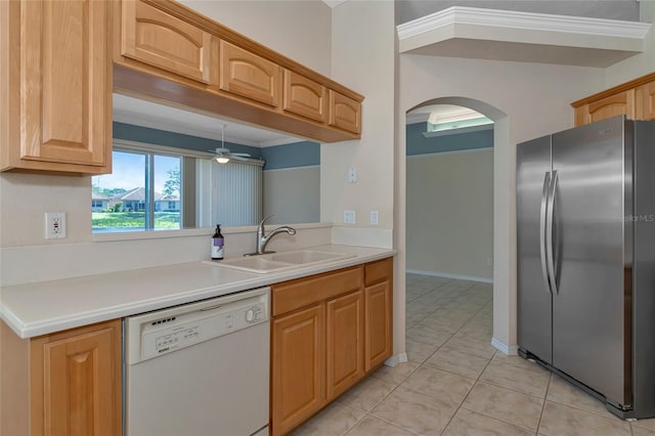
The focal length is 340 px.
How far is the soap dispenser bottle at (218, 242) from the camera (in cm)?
202.0
